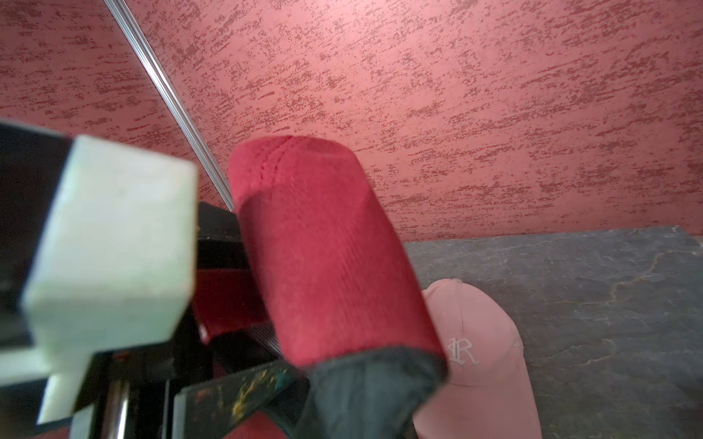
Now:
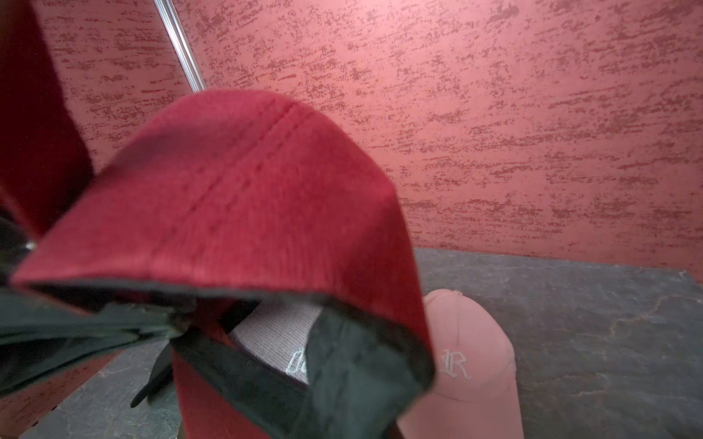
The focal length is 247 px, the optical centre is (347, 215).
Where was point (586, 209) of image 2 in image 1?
[573, 180]
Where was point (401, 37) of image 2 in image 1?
[369, 41]
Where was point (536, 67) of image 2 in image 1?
[503, 50]
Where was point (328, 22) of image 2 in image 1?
[298, 37]
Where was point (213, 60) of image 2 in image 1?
[193, 89]
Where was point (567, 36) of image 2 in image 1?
[527, 17]
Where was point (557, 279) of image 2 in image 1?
[554, 252]
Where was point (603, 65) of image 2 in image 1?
[566, 39]
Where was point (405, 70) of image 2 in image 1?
[379, 72]
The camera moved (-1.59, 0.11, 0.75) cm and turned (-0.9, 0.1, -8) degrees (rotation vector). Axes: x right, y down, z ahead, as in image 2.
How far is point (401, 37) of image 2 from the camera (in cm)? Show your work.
Same point in image 1: (369, 41)
Lens distortion: small, but non-square pixels can throw off triangulation
Depth ≈ 48.2 cm
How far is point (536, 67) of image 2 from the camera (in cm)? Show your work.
Same point in image 1: (503, 50)
Lens distortion: small, but non-square pixels can throw off triangulation
Depth ≈ 41.4 cm
